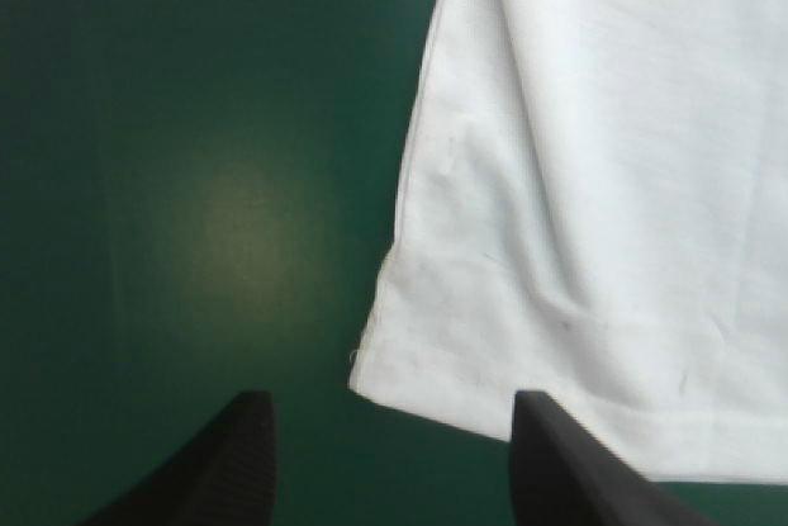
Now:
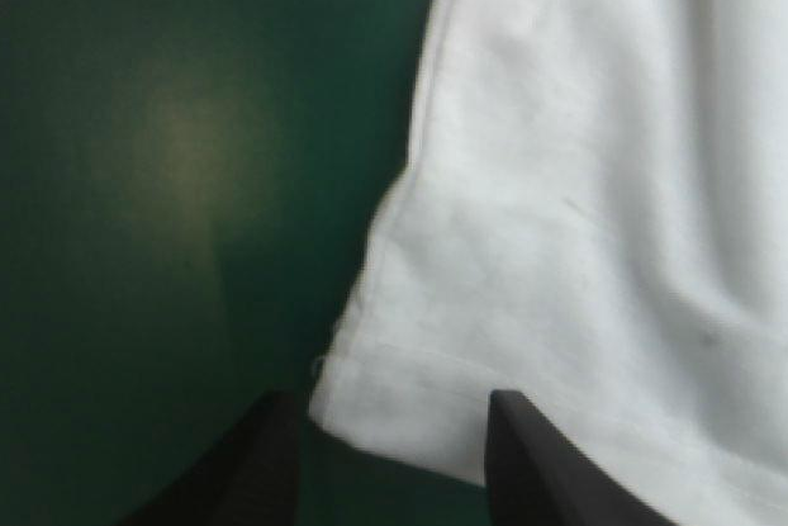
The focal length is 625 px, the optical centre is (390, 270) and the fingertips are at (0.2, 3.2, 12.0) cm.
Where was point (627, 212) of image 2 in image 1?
[516, 258]
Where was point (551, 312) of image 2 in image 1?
[483, 317]
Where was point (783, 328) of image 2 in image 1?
[602, 315]
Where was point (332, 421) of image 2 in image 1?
[362, 387]
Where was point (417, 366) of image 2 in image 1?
[409, 353]
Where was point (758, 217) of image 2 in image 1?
[578, 255]
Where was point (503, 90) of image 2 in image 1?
[440, 200]
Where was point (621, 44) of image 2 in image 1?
[497, 174]
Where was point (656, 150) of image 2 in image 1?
[524, 224]
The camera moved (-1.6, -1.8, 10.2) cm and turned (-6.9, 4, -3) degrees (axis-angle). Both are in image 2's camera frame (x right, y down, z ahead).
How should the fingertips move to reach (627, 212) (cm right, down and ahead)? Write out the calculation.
Same point in image 1: (516, 258)
Lens distortion: small
With the camera's turn undone = (516, 258) rotated by (6.9, -4, 3) degrees = (474, 188)
Parallax in x = 474 - 627 = -153 px
Pixels from centre = 474 - 390 = 84 px
Depth = (focal length * move right - pixels from centre * move ahead) / parallax = (625 * (-1.6) - 84 * 10.2) / (-153) = (-1000 - 856.8) / (-153) = -1856.8 / (-153) = 12.1 cm
Right of the camera = (x - centre x) * depth / focal length = (627 - 390) * 12.1 / 625 = 4.6 cm
Down from the camera = (y - centre y) * depth / focal length = (212 - 270) * 12.1 / 625 = -1.1 cm
From the fingertips = (right, down, depth) - fingertips = (4.6, -1.1, 12.1) - (0.2, 3.2, 12.0) = (4.4, -4.3, 0.1) cm
Between the fingers? no
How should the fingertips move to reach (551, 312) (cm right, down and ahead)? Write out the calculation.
Same point in image 1: (483, 317)
Lens distortion: small
With the camera's turn undone = (483, 317) rotated by (6.9, -4, 3) degrees = (438, 245)
Parallax in x = 438 - 551 = -113 px
Pixels from centre = 438 - 390 = 48 px
Depth = (focal length * move right - pixels from centre * move ahead) / parallax = (625 * (-1.6) - 48 * 10.2) / (-113) = (-1000 - 489.6) / (-113) = -1489.6 / (-113) = 13.2 cm
Right of the camera = (x - centre x) * depth / focal length = (551 - 390) * 13.2 / 625 = 3.4 cm
Down from the camera = (y - centre y) * depth / focal length = (312 - 270) * 13.2 / 625 = 0.9 cm
From the fingertips = (right, down, depth) - fingertips = (3.4, 0.9, 13.2) - (0.2, 3.2, 12.0) = (3.2, -2.3, 1.2) cm
Between the fingers? no
